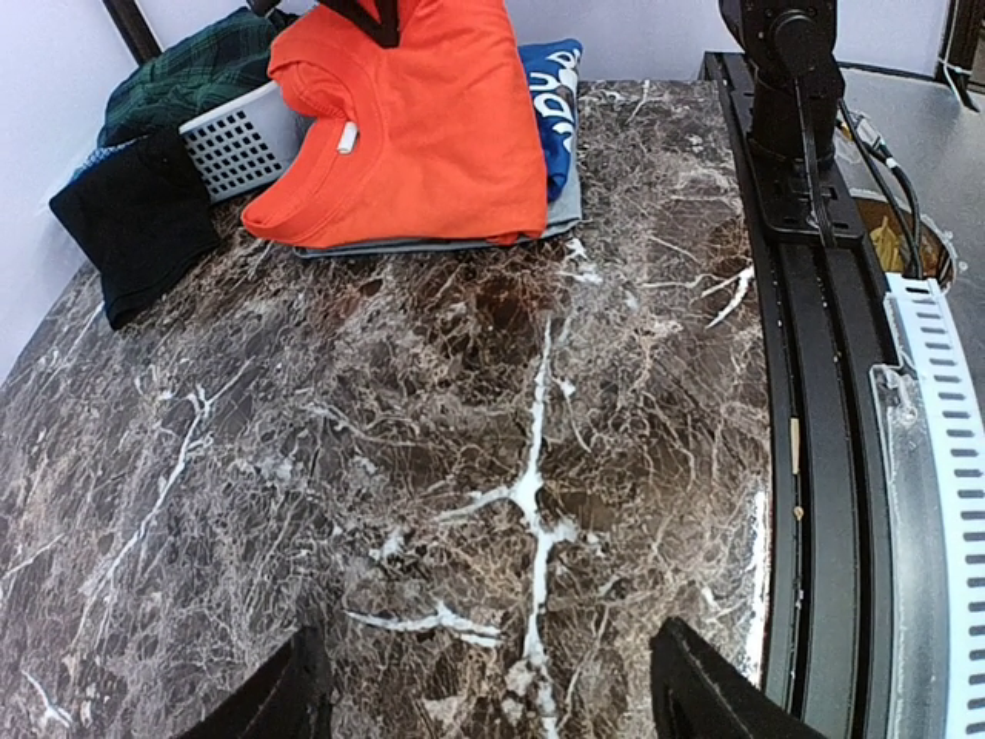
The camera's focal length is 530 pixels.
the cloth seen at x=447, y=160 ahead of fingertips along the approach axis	27 centimeters
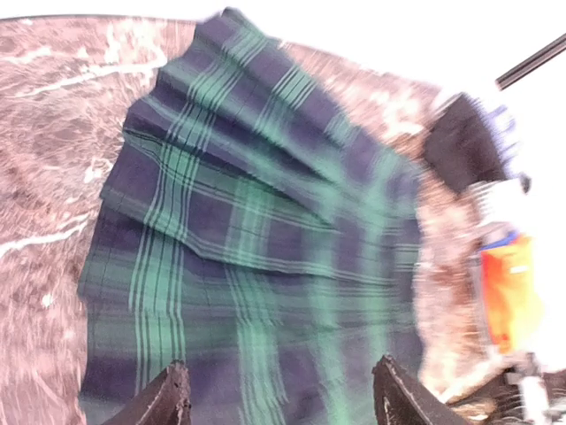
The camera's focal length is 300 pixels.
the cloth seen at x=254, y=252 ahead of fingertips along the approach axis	19 centimeters
